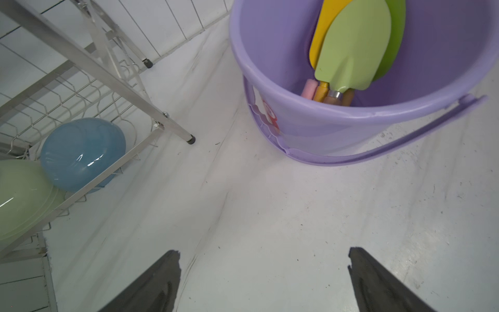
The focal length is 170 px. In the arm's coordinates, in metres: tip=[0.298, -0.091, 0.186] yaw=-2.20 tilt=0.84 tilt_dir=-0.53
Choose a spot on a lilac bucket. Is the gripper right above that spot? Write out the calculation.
Lilac bucket: at (449, 49)
Going straight down, the gripper lands at: (267, 238)
Error right in the picture ≈ 0.158 m
Error up in the picture ≈ 0.138 m
Picture right, in the arm's axes = (cos(yaw), sin(yaw)) = (cos(-2.20), sin(-2.20)) = (-0.589, -0.808)
Picture up, in the arm's axes = (-sin(yaw), cos(yaw)) = (0.808, -0.589)
Move = error right × picture right + error up × picture up = 0.158 × (-0.589, -0.808) + 0.138 × (0.808, -0.589) = (0.018, -0.209) m
New position = tip + move = (0.298, -0.091) + (0.018, -0.209) = (0.316, -0.300) m
Length of the move = √(0.018² + (-0.209)²) = 0.210 m
Lined up (within 0.02 m)? 0.210 ≥ 0.02, so no
